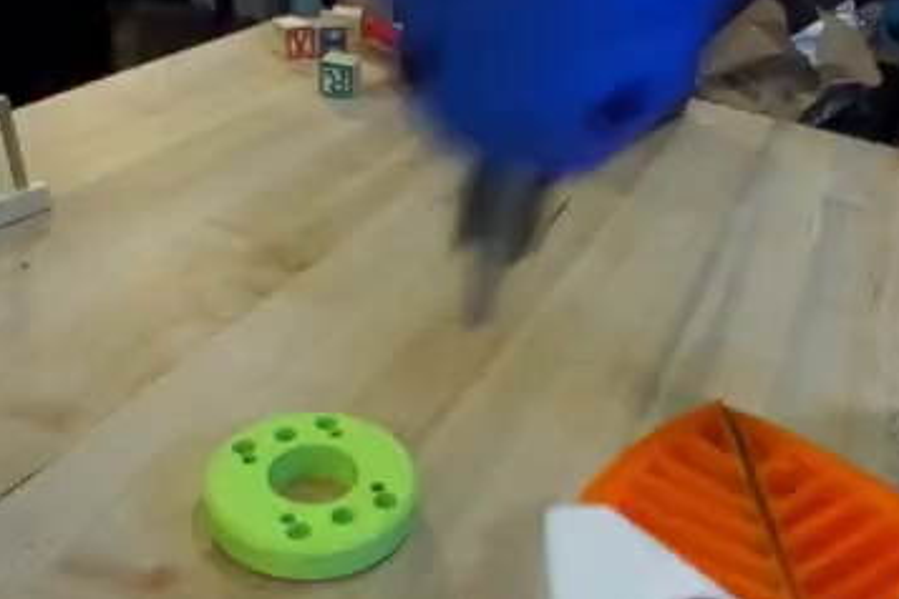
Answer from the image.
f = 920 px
Prompt: The lime-green disc seen at x=308, y=474: how wide? Tell me briefly.
Response: About 8.5 centimeters across.

